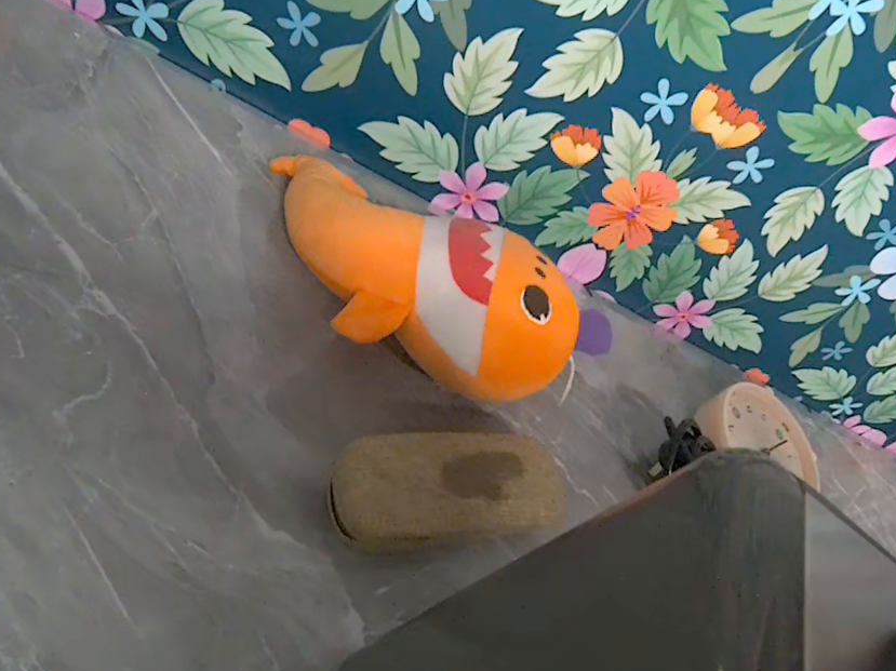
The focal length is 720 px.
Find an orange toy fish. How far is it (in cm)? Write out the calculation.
Position in the image: (448, 285)
Edge pixels: (287, 224), (573, 352)
Size in the image = √((573 - 287)² + (352 - 224)²) = 313 px
True size ≈ 19.4 cm
Depth = focal length × true size / size in the image = 720 × 19.4 / 313 = 44.6 cm
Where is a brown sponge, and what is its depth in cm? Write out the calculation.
Position in the image: (418, 487)
Edge pixels: (439, 434), (453, 543)
Size in the image = √((453 - 439)² + (543 - 434)²) = 110 px
True size ≈ 6.1 cm
Depth = focal length × true size / size in the image = 720 × 6.1 / 110 = 39.9 cm
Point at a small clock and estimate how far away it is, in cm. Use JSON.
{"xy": [743, 416], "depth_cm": 64.6}
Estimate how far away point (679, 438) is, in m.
0.563
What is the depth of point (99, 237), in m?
0.407
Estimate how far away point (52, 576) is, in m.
0.323
